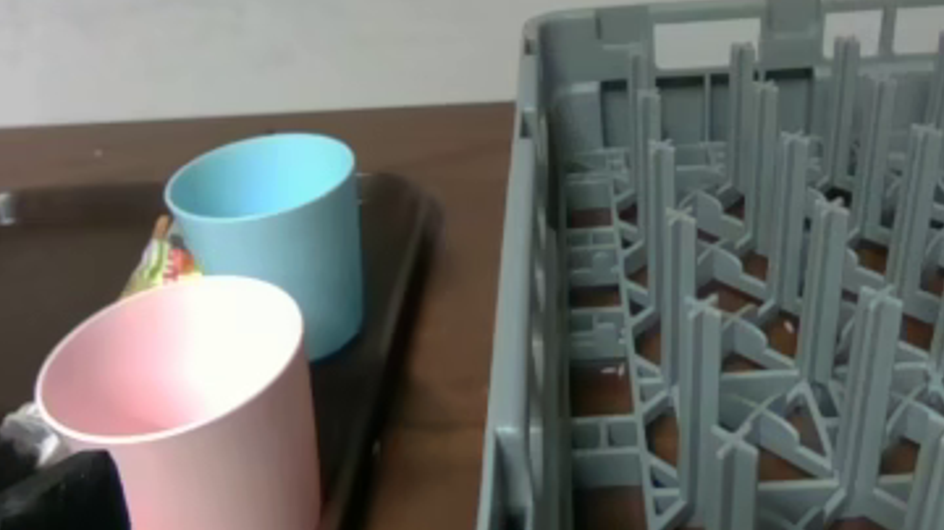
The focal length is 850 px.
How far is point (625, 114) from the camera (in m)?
0.50
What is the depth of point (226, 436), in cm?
23.6
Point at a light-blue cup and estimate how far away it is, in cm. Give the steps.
Location: (284, 226)
Opposite edges: (193, 253), (358, 242)
Size in the image = sqrt((358 - 193)**2 + (253 - 242)**2) = 165 px
Actual size ~ 6.5 cm
Distance from the camera = focal length * actual size / size in the image = 850 * 6.5 / 165 = 33.5 cm
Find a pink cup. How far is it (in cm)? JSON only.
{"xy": [171, 387], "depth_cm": 29.1}
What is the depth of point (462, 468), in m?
0.32
